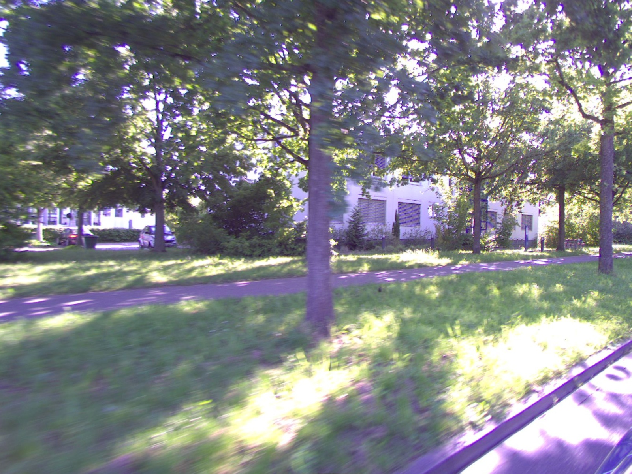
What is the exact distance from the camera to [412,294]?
313 inches

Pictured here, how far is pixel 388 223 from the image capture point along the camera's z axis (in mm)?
29116

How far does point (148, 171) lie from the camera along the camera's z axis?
17.6 m

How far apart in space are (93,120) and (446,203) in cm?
2539

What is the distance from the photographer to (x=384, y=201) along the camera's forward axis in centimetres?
2889

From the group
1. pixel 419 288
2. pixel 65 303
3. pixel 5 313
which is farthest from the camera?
pixel 419 288

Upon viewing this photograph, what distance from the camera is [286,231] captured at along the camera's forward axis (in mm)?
17093

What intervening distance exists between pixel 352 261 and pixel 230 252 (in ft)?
19.8

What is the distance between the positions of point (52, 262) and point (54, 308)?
6705 mm

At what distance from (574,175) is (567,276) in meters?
20.6

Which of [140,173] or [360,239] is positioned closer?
[140,173]

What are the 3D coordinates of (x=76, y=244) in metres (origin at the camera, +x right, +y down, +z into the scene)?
(-12.66, 0.37, 21.17)

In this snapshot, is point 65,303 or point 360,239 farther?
point 360,239

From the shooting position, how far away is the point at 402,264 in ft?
46.6

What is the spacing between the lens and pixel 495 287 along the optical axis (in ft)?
30.3

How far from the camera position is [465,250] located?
76.1 ft

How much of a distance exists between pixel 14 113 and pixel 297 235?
1163cm

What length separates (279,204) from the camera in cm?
1798

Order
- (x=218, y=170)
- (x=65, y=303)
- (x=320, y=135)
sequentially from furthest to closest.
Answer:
(x=218, y=170) → (x=65, y=303) → (x=320, y=135)

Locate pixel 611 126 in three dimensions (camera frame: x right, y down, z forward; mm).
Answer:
(9511, -3428, 12247)

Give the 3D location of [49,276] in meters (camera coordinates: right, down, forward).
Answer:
(-5.95, 0.84, 9.00)

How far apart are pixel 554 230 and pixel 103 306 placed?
136 ft

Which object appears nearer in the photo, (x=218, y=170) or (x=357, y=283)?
(x=357, y=283)
